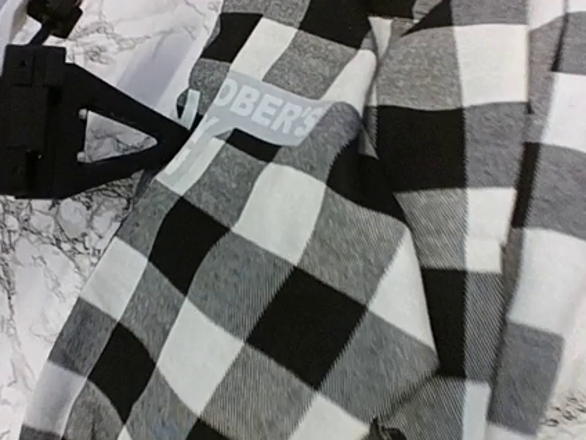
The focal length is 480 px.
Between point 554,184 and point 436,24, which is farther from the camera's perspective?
point 436,24

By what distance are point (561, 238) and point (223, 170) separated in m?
0.15

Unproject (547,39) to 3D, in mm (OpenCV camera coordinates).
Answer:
(105, -73, 167)

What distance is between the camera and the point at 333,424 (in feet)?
0.51

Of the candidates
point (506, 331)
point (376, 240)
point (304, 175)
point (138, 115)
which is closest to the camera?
point (506, 331)

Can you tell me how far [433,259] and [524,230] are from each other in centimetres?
3.5

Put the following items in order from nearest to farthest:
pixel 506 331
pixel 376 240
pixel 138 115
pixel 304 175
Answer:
pixel 506 331 < pixel 376 240 < pixel 304 175 < pixel 138 115

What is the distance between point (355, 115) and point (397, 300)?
80mm

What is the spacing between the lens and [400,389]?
15.1cm

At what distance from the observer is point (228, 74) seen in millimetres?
240

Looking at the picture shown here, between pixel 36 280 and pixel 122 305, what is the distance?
0.373 ft

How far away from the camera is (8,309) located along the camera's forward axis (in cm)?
28.9

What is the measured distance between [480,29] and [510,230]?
0.292ft

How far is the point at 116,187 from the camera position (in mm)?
280

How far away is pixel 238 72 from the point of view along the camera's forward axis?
0.775 feet

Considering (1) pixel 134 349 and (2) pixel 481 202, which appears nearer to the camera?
(2) pixel 481 202

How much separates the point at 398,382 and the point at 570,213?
83 millimetres

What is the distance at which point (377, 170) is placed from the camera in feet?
0.62

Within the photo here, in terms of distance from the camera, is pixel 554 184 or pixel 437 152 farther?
pixel 437 152

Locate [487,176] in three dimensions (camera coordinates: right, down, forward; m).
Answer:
(0.072, -0.016, 0.167)

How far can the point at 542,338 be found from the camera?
0.14 meters

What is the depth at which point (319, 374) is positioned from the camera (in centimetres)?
16.4

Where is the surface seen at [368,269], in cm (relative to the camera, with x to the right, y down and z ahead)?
(2.7, 1.7, 16.8)
